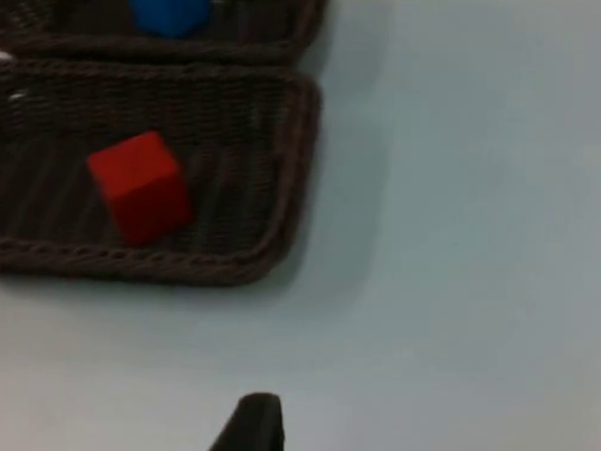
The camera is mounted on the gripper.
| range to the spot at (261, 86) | 0.547m |
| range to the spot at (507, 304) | 0.468m |
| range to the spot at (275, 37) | 0.663m |
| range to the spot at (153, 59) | 0.575m |
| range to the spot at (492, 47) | 0.655m |
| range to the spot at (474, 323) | 0.460m |
